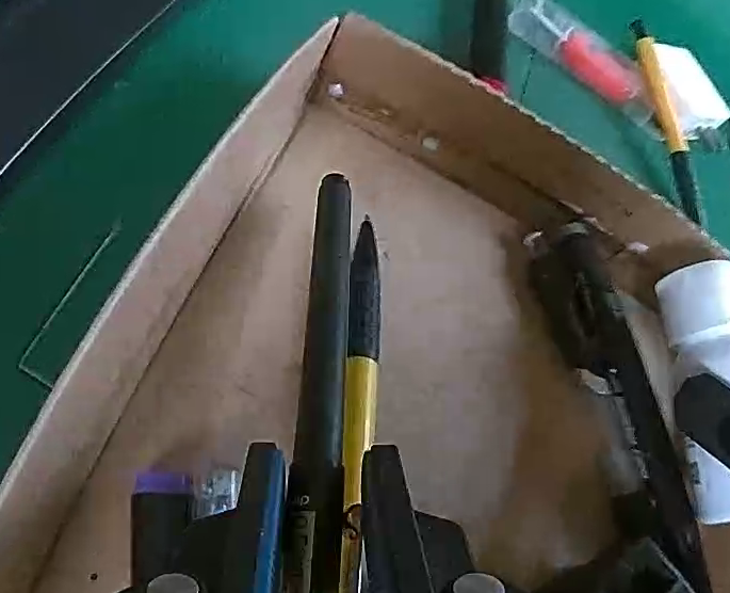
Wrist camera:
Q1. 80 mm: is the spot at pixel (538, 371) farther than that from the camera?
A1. yep

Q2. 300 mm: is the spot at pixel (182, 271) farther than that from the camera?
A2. nope

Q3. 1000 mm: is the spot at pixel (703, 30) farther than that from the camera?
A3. nope

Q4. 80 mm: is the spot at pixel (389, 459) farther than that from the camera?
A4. yep

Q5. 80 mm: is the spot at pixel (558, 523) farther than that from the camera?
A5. yep

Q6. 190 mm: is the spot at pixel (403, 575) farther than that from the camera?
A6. nope

